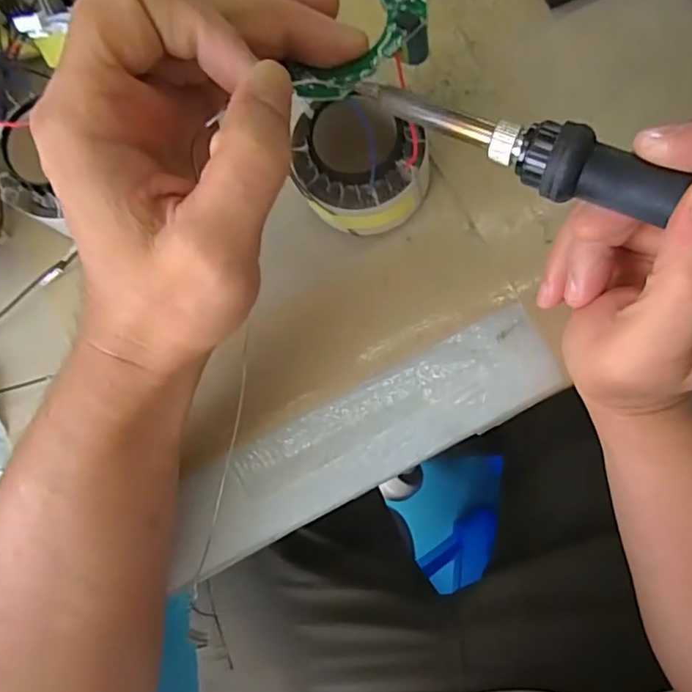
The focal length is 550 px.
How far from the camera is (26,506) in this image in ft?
0.73

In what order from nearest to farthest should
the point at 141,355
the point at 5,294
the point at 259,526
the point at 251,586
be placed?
1. the point at 141,355
2. the point at 259,526
3. the point at 5,294
4. the point at 251,586

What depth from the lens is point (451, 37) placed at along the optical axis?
0.32 meters

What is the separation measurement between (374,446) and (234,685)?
249mm

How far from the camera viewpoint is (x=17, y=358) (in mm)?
325

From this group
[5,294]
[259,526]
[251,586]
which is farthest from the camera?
[251,586]

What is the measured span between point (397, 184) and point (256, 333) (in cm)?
10.4

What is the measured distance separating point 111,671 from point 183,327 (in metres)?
0.16

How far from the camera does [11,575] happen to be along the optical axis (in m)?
0.22

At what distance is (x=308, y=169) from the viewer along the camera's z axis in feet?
0.93

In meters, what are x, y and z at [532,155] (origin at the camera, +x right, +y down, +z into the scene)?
(0.058, -0.058, 0.173)

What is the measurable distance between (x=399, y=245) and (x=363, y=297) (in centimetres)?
3.3

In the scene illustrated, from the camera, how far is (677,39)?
11.64 inches

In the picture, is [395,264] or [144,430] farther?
[395,264]

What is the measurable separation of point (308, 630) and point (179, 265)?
30.6 centimetres

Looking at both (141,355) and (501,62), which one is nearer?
(141,355)

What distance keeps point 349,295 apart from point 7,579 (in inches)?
7.59

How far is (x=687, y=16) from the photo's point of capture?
0.30 metres

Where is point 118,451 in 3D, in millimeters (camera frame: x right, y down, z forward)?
(-86, 42, 221)

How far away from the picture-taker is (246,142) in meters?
0.17

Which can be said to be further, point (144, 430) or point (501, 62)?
point (501, 62)

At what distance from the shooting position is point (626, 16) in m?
0.30

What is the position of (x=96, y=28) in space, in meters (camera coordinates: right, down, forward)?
(-0.067, -0.086, 0.174)
